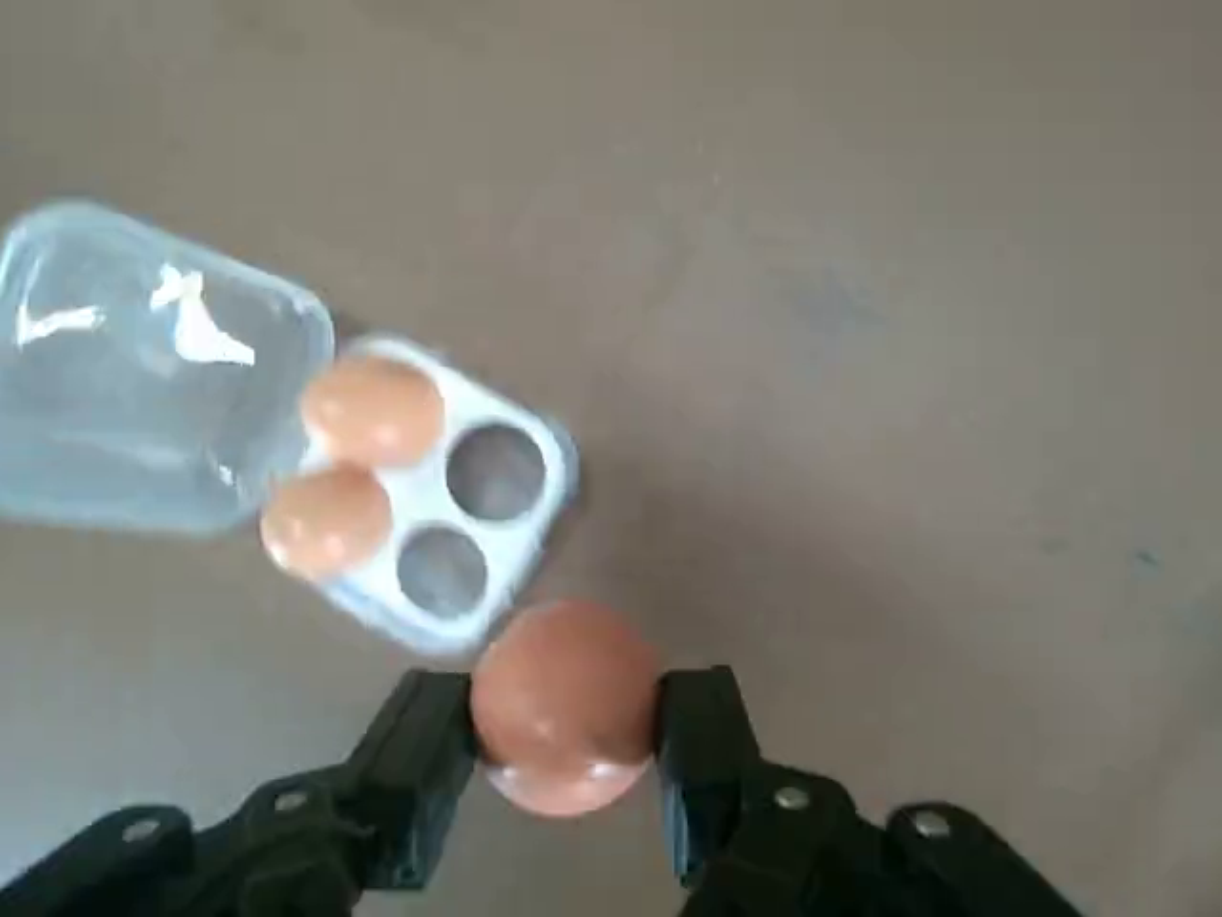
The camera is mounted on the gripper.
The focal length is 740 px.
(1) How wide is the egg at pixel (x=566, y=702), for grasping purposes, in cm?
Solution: 3.1 centimetres.
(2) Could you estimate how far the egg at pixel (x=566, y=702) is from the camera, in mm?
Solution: 123 millimetres.
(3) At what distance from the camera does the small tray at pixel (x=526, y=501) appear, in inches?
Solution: 12.2 inches.
